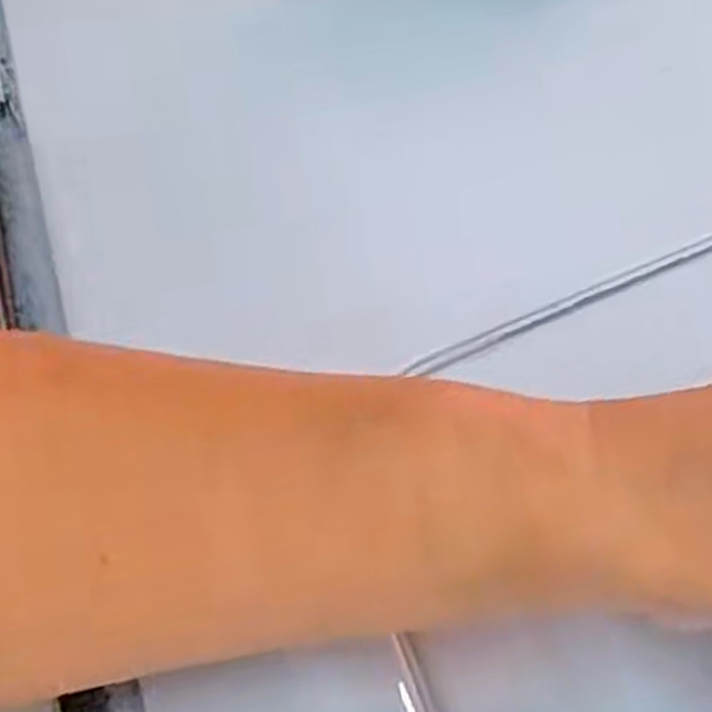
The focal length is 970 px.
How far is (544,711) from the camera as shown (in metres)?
0.272

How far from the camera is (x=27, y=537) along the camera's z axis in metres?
0.234

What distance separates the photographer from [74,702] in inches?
11.62

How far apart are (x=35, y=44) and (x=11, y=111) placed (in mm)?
88

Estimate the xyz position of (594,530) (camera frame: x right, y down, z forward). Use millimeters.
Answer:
(48, 35, 196)

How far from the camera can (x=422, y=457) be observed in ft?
0.684

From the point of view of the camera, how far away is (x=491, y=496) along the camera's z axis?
0.204 m

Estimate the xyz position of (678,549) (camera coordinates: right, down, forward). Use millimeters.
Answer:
(63, 37, 187)

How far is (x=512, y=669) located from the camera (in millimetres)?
275

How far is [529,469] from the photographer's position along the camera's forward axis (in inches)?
7.97

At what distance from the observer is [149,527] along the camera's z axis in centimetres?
22.6

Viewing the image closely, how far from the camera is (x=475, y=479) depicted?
0.205m

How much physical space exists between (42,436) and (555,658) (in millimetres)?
149

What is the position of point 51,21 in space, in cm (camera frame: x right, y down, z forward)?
(-14.4, -16.0, 46.8)
